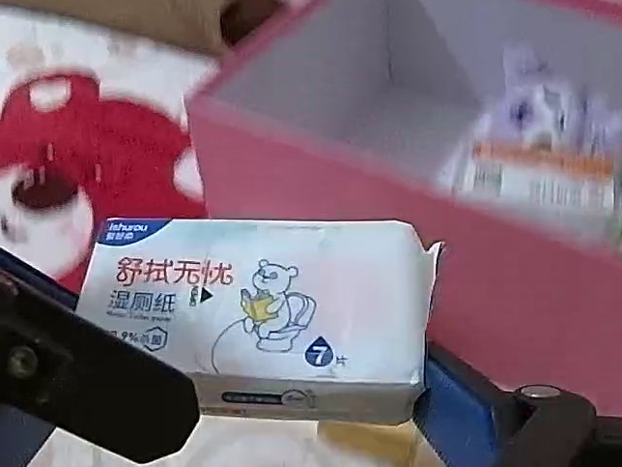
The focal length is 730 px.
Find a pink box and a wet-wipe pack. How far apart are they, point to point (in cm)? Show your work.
Pink box: pixel (346, 112), depth ~ 46.8 cm
Wet-wipe pack: pixel (302, 321), depth ~ 13.7 cm
Gap in the image plane ~ 10.0 cm
Depth gap = 46.8 - 13.7 = 33.1 cm
Distance = sqrt(gap in the image plane**2 + depth gap**2) = sqrt(10.0**2 + 33.1**2) = 34.6 cm
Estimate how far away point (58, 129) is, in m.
0.520
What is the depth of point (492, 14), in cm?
42.2
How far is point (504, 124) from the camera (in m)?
0.406
